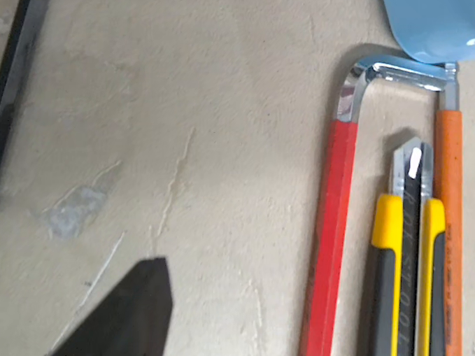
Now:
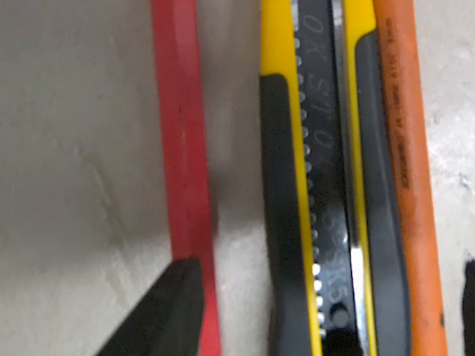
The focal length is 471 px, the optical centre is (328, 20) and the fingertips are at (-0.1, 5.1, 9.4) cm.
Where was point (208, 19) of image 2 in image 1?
[346, 204]
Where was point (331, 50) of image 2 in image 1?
[416, 238]
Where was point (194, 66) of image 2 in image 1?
[340, 233]
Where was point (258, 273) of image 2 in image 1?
out of view
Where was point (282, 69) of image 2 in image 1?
[393, 246]
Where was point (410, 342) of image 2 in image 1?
out of view
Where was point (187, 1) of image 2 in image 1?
[346, 191]
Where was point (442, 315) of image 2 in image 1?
out of view
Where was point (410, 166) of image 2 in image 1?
[453, 328]
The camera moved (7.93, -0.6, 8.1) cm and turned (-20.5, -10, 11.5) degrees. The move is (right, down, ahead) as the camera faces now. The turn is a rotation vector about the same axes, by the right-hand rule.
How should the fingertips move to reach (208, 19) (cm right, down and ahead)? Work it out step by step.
Match in image 1: (346, 204)
Lens distortion: small
With the camera's turn undone = (346, 204) rotated by (20.5, 10, -11.5) degrees = (445, 15)
Parallax in x = 445 - 208 = 237 px
Pixels from centre = 445 - 328 = 117 px
Depth = (focal length * move right - pixels from centre * move ahead) / parallax = (471 * 7.93 - 117 * 8.1) / 237 = (3735.03 - 947.7) / 237 = 2787.33 / 237 = 11.8 cm
Right of the camera = (x - centre x) * depth / focal length = (208 - 328) * 11.8 / 471 = -3.0 cm
Down from the camera = (y - centre y) * depth / focal length = (19 - 20) * 11.8 / 471 = 0.0 cm
Offset = (right, down, depth) - fingertips = (-3.0, 0.0, 11.8) - (-0.1, 5.1, 9.4) = (-2.9, -5.1, 2.4) cm
Between the fingers? no
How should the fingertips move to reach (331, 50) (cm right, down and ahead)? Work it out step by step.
Match in image 1: (416, 238)
Lens distortion: small
With the camera's turn undone = (416, 238) rotated by (20.5, 10, -11.5) degrees = (518, 34)
Parallax in x = 518 - 331 = 187 px
Pixels from centre = 518 - 328 = 190 px
Depth = (focal length * move right - pixels from centre * move ahead) / parallax = (471 * 7.93 - 190 * 8.1) / 187 = (3735.03 - 1539) / 187 = 2196.03 / 187 = 11.7 cm
Right of the camera = (x - centre x) * depth / focal length = (331 - 328) * 11.7 / 471 = 0.1 cm
Down from the camera = (y - centre y) * depth / focal length = (50 - 20) * 11.7 / 471 = 0.7 cm
Offset = (right, down, depth) - fingertips = (0.1, 0.7, 11.7) - (-0.1, 5.1, 9.4) = (0.2, -4.4, 2.3) cm
Between the fingers? no
